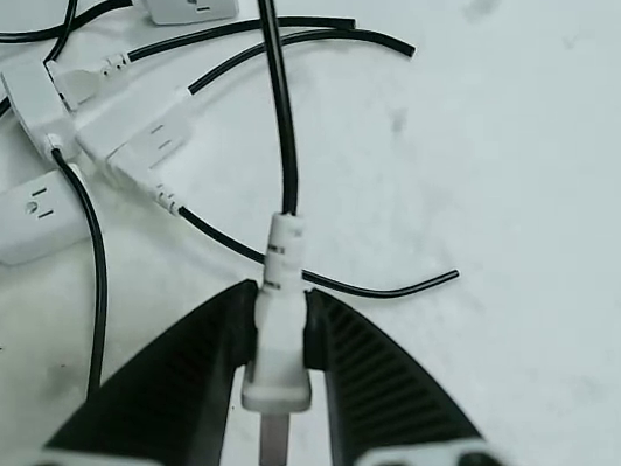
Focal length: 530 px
I want to know how far the white two-prong plug at pixel (278, 363) is from the camera. Give it in inches.

It's about 4.9 in away.

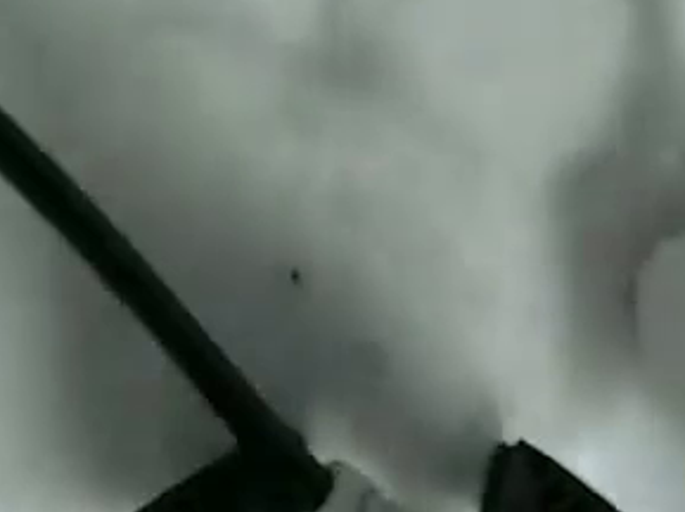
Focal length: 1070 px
I want to know how far the spot at (254, 48) is from the camera. Give it in inches.

It's about 3.7 in away.

